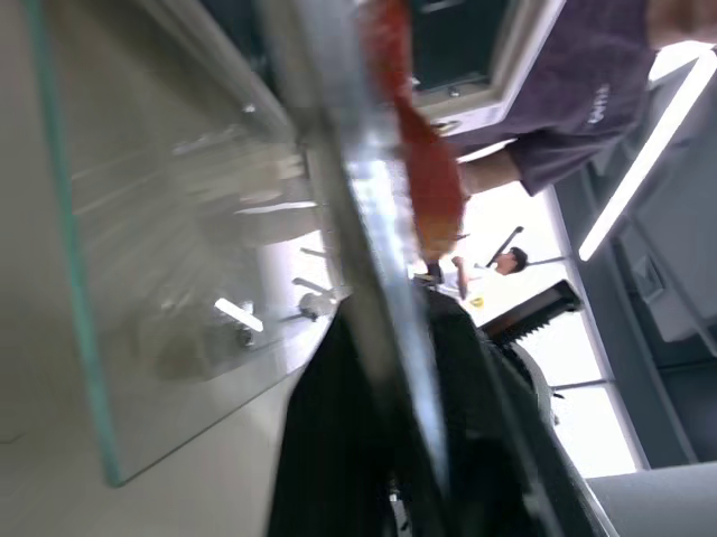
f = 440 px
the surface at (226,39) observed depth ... 8.5 inches
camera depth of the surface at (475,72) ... 11.9 inches
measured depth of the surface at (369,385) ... 2.5 inches
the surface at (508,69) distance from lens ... 11.1 inches
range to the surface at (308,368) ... 2.7 inches
